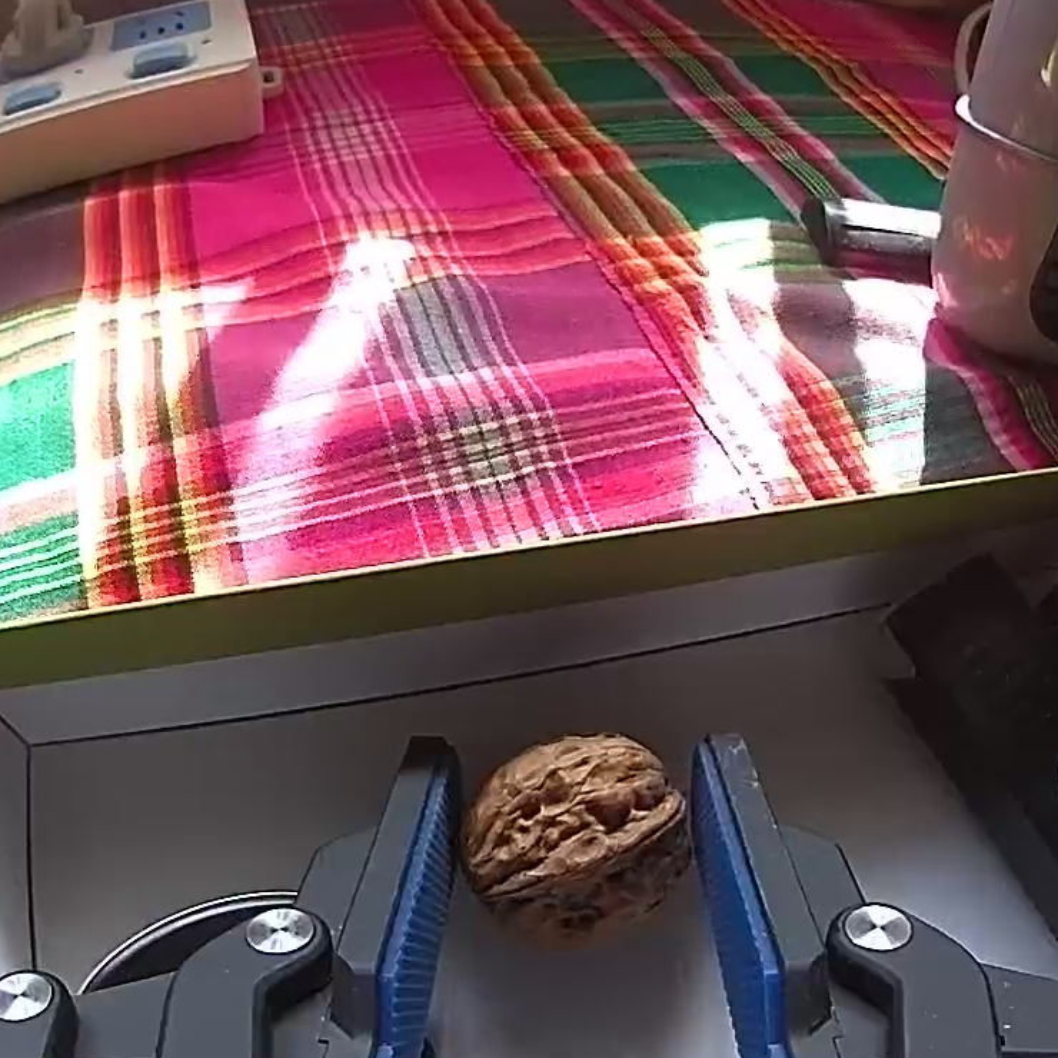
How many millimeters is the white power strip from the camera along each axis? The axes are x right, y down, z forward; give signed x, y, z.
-114, -131, 208

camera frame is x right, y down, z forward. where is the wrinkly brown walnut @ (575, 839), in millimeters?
0, 37, 104

